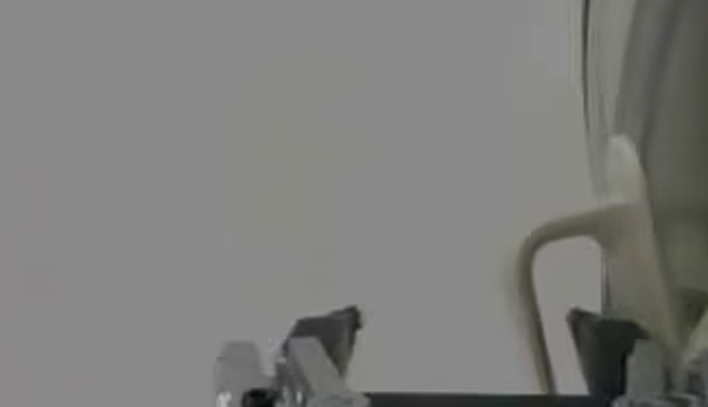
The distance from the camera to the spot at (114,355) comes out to 55.4 cm.
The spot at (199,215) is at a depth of 54.4 cm.
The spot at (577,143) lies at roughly 49.9 cm from the camera.
